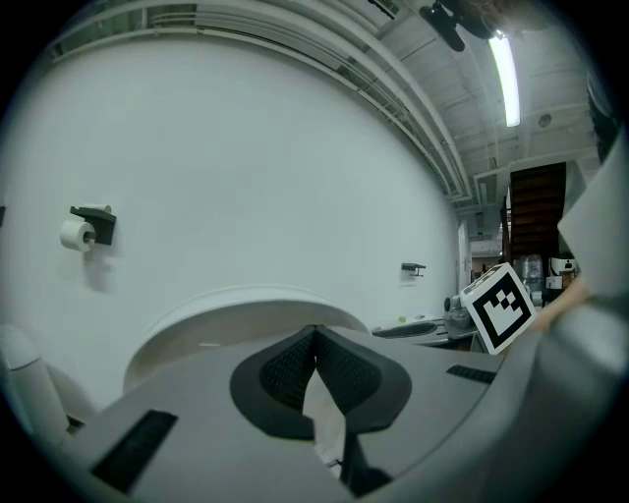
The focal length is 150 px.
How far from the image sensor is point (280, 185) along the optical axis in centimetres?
56.7

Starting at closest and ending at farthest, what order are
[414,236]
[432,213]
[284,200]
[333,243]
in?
[284,200] → [333,243] → [414,236] → [432,213]

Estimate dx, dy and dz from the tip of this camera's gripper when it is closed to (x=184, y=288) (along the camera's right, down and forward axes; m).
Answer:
(-0.412, 0.057, 0.270)

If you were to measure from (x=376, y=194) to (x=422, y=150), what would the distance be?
1.493 m

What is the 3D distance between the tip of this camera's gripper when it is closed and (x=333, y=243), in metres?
0.597

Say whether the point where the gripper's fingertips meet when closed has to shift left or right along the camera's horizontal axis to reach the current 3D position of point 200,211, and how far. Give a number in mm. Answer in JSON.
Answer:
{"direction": "left", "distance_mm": 375}

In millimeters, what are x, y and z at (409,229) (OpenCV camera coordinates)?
(820, -205, 1122)

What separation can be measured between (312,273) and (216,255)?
369 millimetres

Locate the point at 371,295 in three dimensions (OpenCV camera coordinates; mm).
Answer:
(350, 245, 823)

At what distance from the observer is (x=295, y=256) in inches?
23.11

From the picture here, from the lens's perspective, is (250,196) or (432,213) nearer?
(250,196)

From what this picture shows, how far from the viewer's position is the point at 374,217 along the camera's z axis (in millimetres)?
872

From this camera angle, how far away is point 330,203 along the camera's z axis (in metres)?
0.695

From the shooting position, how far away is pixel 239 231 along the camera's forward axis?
48.2 cm

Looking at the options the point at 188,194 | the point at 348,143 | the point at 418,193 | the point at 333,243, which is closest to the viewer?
the point at 188,194

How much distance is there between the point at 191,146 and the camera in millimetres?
384

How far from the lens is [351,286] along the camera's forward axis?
73.6 cm

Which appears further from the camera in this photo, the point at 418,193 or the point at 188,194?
the point at 418,193

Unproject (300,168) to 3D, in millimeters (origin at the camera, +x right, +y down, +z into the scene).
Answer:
(-54, -385, 617)

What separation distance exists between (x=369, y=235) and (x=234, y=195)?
2.328ft

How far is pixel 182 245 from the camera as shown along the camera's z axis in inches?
15.11

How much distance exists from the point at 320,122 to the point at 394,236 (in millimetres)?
884

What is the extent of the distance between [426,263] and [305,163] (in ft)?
4.833

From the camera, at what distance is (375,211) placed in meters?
0.881

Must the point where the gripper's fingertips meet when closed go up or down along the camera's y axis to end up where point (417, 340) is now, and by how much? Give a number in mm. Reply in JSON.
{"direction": "down", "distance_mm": 41}

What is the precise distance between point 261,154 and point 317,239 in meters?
0.430
